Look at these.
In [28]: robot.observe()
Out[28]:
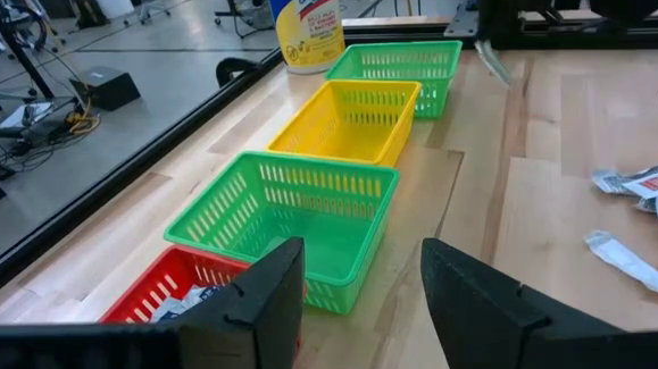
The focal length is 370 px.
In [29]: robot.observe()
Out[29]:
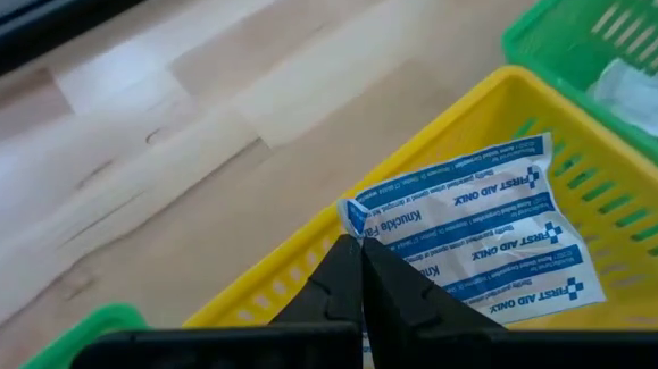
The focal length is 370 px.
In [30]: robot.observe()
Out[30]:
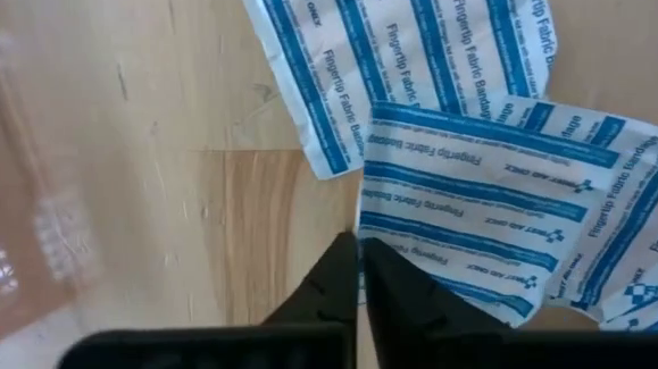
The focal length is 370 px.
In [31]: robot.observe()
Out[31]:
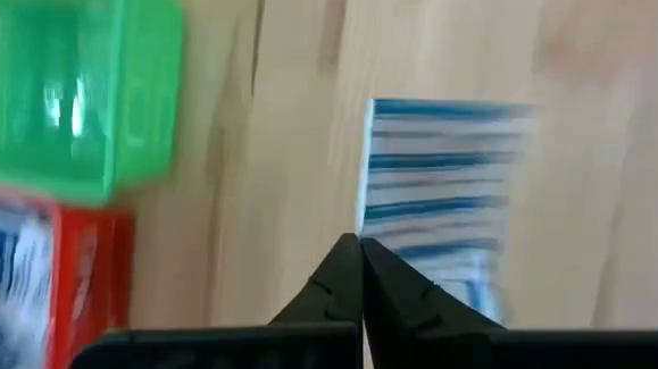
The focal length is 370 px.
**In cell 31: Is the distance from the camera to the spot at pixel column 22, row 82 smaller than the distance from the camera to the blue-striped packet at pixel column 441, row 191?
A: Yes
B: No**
B: No

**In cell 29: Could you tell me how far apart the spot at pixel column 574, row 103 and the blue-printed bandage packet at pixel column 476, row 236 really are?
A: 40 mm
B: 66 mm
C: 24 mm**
B: 66 mm

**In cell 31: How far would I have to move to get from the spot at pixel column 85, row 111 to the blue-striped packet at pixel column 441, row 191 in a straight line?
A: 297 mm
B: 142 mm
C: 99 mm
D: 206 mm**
D: 206 mm

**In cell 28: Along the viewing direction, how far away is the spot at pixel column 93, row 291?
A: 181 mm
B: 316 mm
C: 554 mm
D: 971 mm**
B: 316 mm

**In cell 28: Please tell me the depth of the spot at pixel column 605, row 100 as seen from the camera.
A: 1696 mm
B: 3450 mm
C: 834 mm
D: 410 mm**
D: 410 mm

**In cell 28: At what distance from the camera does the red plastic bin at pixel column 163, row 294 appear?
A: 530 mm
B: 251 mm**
B: 251 mm

